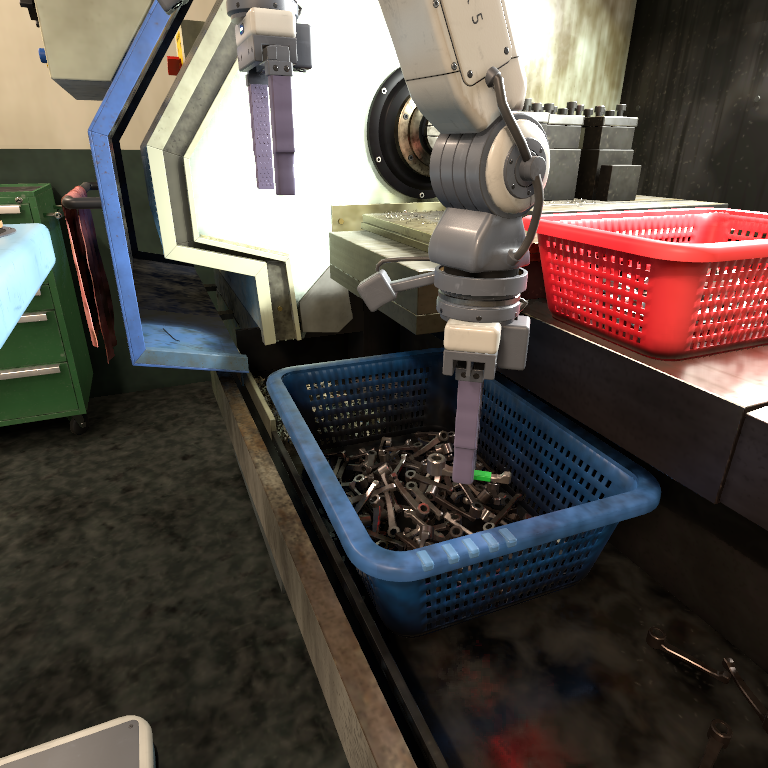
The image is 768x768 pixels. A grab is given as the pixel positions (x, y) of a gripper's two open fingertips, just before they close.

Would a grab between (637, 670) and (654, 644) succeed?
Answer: No

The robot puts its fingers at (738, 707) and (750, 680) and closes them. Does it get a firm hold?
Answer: No

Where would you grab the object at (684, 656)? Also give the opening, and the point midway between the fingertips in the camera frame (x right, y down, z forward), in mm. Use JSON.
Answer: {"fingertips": [[643, 630], [732, 691]], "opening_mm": 85, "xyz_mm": [293, 268, 524]}

